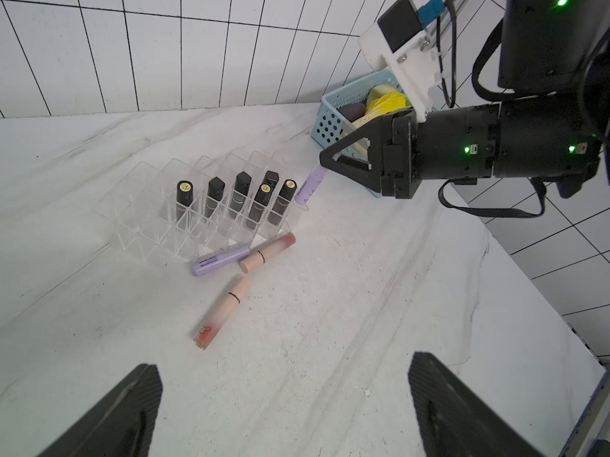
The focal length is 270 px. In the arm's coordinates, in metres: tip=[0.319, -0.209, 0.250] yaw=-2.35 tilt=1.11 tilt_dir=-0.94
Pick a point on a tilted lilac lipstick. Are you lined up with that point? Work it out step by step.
Tilted lilac lipstick: pixel (309, 185)
Where the gripper would land if lowered vertically: (202, 404)
Gap right in the image ~ 0.073 m
Gap up in the image ~ 0.178 m
Image right, in the arm's axes = (cos(yaw), sin(yaw)) = (cos(-2.35), sin(-2.35)) = (-0.703, -0.711)
Image up, in the arm's axes = (-sin(yaw), cos(yaw)) = (0.711, -0.703)
Move = gap right * image right + gap up * image up = 0.073 * (-0.703, -0.711) + 0.178 * (0.711, -0.703) = (0.075, -0.177) m
New position = tip + move = (0.319, -0.209) + (0.075, -0.177) = (0.394, -0.386) m
Length of the move = sqrt(0.075**2 + (-0.177)**2) = 0.192 m
Lined up (within 0.02 m)? 0.192 >= 0.02, so no
